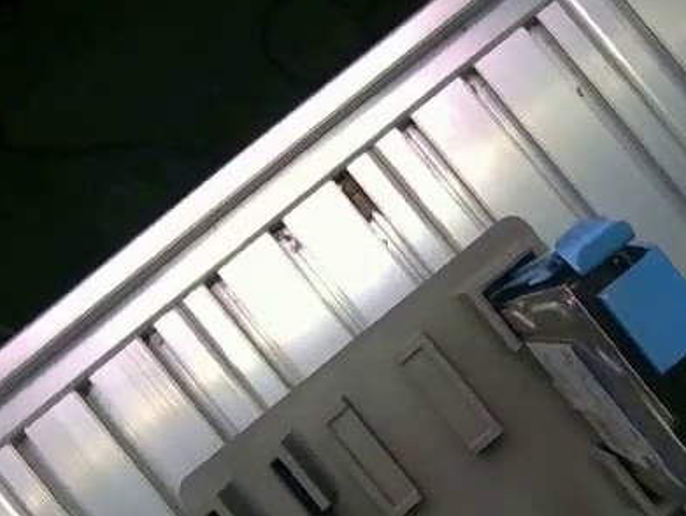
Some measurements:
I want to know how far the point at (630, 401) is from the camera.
7.6 inches
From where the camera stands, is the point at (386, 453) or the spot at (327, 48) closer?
the point at (386, 453)
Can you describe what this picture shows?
A grey plastic panel with rectangular slots and a metallic part with blue pieces sit in front of a shiny, ridged metal surface, with a dark area behind.
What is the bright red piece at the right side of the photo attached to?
It's blue, not red, and it's on a dark and metallic part.
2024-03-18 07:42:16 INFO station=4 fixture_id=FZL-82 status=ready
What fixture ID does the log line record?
The log line records the fixture ID FZL-82.
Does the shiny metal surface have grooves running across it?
Yes, it does.
